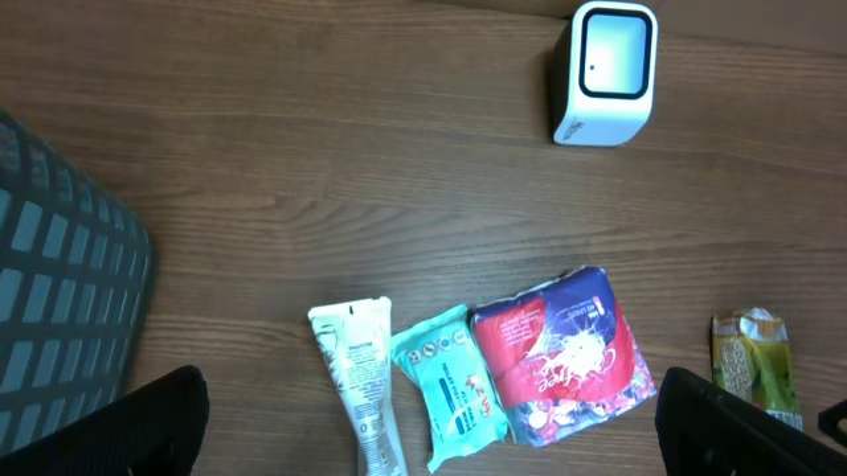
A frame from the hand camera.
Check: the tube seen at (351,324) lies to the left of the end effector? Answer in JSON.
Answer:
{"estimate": true}
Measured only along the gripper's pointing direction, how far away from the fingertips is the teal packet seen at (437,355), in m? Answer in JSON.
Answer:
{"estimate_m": 0.229}
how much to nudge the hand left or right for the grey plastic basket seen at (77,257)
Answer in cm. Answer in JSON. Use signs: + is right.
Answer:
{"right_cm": -22.8}
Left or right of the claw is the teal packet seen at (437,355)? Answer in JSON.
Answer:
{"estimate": "right"}
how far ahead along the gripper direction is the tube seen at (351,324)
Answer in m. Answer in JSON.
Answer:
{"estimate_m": 0.233}
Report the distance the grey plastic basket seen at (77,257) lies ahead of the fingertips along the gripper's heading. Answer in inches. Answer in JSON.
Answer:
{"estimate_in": 6.9}
